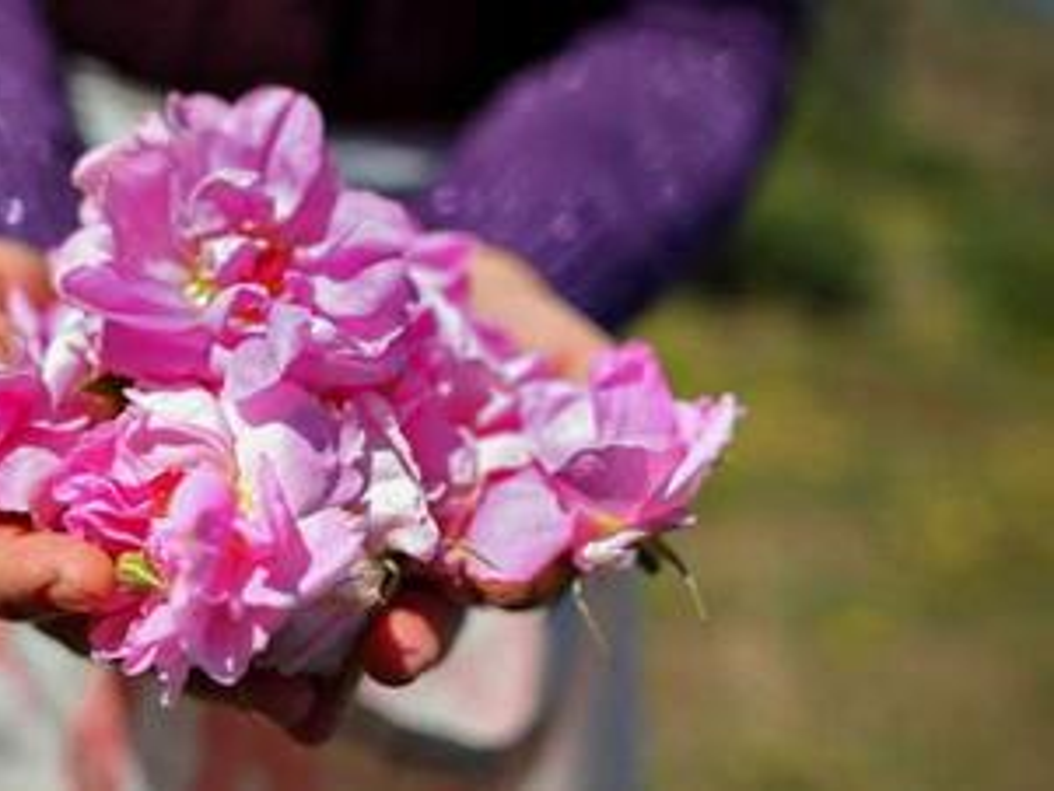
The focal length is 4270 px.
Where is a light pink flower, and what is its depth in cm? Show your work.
Location: (236, 250)
Opposite edges: (85, 201), (411, 309)
Size in the image = √((411 - 85)² + (309 - 201)²) = 343 px
Actual size ≈ 7.0 cm
Distance from the camera = focal length × actual size / size in the image = 4270 × 7.0 / 343 = 87.1 cm
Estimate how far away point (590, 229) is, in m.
1.101
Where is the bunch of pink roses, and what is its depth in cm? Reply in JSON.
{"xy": [253, 411], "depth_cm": 83.9}
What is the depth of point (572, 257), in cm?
109.8
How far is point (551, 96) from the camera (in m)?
1.127
